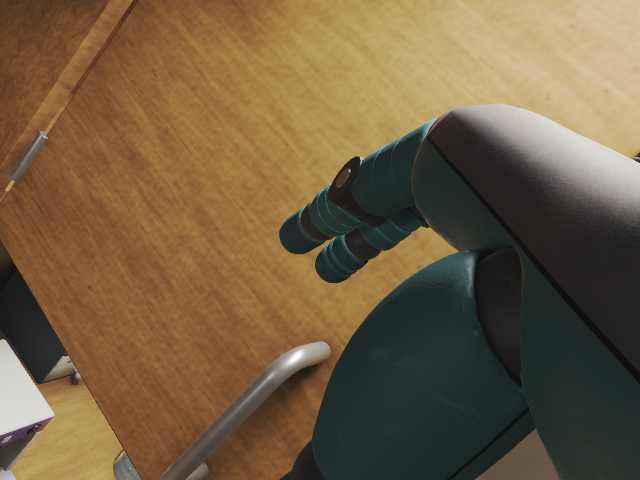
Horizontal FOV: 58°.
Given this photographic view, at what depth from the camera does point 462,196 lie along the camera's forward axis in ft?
0.333

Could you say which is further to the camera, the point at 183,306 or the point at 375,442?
the point at 183,306

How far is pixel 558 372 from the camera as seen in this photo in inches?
2.60

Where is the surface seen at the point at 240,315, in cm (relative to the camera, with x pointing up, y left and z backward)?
(-4.0, 4.2, -30.6)

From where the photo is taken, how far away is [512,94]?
0.248 metres

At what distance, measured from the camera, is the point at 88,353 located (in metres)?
0.355

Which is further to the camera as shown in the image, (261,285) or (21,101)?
(21,101)

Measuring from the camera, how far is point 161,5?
342 millimetres

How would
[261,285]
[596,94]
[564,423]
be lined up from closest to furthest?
[564,423], [596,94], [261,285]

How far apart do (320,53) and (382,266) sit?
112 mm

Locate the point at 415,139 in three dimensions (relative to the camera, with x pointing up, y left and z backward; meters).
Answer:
(0.024, -0.023, -0.138)

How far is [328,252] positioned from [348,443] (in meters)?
0.115

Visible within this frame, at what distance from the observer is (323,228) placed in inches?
7.08

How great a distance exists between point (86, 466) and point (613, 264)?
30.98 inches

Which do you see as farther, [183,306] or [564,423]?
[183,306]

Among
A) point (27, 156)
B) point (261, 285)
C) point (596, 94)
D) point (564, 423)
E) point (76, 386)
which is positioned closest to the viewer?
point (564, 423)

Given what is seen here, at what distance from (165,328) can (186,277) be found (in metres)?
0.033

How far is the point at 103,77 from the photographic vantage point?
36.1 centimetres

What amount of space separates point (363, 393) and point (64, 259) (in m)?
0.328

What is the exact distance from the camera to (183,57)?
0.332 meters

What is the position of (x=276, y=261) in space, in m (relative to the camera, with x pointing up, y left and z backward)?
(-0.011, 0.022, -0.297)

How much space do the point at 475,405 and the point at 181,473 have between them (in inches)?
9.01

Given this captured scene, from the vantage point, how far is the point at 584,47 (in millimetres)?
236
